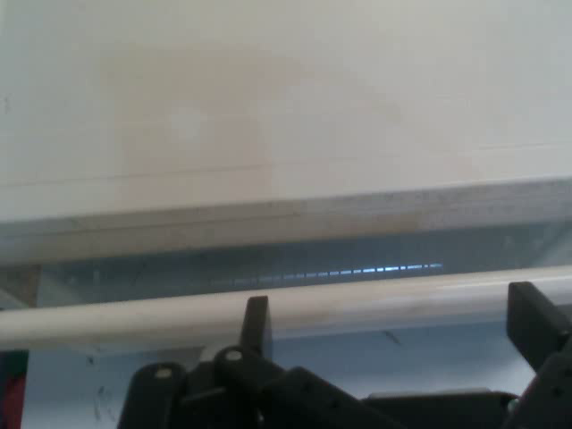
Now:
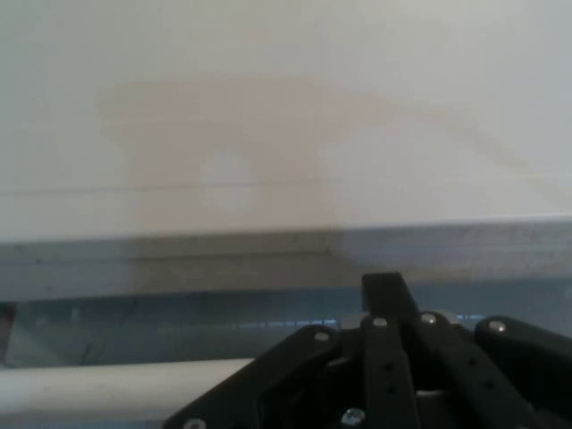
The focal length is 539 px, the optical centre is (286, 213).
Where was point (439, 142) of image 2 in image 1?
[372, 131]
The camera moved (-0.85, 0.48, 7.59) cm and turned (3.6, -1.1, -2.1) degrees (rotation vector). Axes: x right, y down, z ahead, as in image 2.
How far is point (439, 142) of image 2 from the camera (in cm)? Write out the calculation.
In image 1: (372, 131)
Lens distortion: small
With the camera's turn undone = (372, 131) rotated by (-3.6, 1.1, 2.1) degrees = (384, 169)
Disparity in x = 384 - 439 = -55 px
Pixels from centre = 384 - 286 = 98 px
Depth = (focal length · move right - pixels from centre · move ahead) / disparity = (539 · (-0.85) - 98 · 7.59) / (-55) = (-458.15 - 743.82) / (-55) = -1201.97 / (-55) = 21.9 cm
